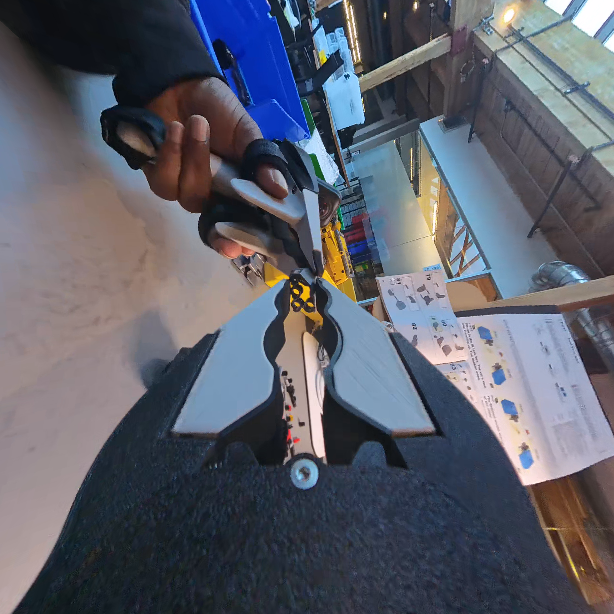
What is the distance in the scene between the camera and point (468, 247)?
4380 mm

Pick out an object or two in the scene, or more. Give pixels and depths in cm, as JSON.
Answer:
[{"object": "yellow brick model", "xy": [335, 252], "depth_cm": 47.8}]

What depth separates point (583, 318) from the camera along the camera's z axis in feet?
8.262

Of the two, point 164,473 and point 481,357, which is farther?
point 481,357

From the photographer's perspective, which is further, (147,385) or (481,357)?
(481,357)

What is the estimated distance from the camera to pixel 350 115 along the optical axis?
3.694 metres

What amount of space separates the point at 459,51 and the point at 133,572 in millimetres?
6739

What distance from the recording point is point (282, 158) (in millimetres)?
176

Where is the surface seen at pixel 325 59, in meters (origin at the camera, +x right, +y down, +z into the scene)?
(0.303, -4.085, 4.248)

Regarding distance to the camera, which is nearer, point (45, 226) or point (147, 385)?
point (45, 226)

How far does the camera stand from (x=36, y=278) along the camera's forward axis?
0.460ft

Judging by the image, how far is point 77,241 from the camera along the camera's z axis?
16.4cm

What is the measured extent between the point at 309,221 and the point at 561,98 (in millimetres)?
4833

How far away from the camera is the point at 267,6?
45.3 cm

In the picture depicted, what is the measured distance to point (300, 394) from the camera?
1.438 feet

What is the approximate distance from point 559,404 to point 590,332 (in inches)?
119.30

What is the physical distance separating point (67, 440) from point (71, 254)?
0.353 ft

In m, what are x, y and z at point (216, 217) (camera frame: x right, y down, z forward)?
(-0.067, -0.066, 0.191)
